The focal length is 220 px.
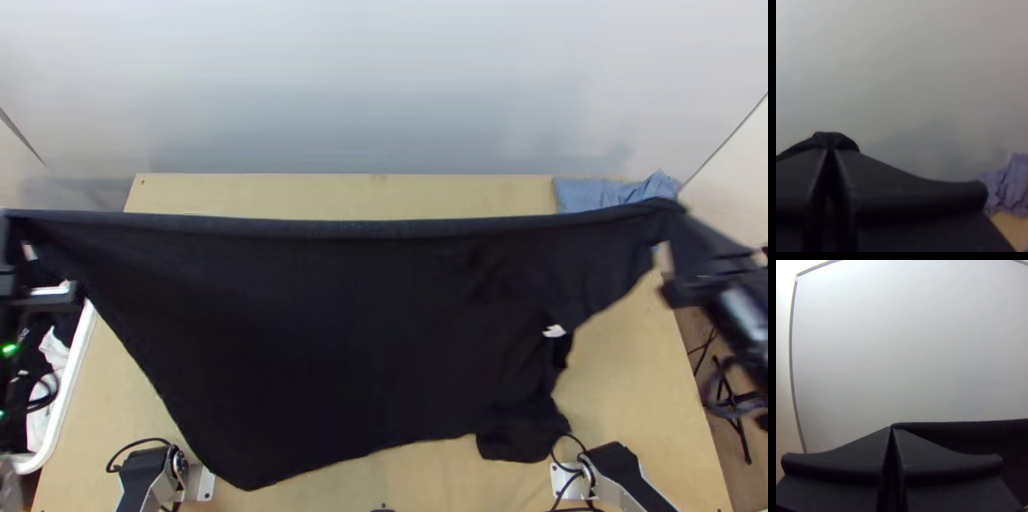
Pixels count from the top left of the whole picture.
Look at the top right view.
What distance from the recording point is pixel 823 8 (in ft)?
1.83

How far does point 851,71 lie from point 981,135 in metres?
0.51

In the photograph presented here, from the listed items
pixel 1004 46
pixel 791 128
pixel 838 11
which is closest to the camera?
pixel 838 11

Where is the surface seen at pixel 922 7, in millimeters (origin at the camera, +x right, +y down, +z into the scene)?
(77, -332, 577)

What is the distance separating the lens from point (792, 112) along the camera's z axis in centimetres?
71.2

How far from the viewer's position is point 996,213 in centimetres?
54.3

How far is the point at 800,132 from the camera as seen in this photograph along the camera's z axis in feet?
2.45

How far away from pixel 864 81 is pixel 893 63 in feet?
0.34

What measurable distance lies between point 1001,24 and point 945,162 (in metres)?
0.51

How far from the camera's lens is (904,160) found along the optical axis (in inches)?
31.84

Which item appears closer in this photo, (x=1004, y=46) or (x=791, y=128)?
(x=1004, y=46)

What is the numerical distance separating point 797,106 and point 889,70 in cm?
34.3

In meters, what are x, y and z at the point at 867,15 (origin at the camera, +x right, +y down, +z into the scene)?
(-0.087, -0.317, 0.578)

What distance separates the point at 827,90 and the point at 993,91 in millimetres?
556

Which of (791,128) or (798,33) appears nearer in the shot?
(798,33)

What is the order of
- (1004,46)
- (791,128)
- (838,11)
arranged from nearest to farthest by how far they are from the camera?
(838,11) < (1004,46) < (791,128)

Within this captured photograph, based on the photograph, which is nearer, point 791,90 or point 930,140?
point 791,90

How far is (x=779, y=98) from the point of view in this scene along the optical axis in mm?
686

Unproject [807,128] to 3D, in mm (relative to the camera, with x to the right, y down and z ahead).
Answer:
(-335, 15, 742)

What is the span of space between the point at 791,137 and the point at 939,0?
698mm

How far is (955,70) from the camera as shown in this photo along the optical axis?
0.67 m

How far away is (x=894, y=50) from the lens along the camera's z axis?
2.071ft

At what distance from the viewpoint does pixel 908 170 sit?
0.83m
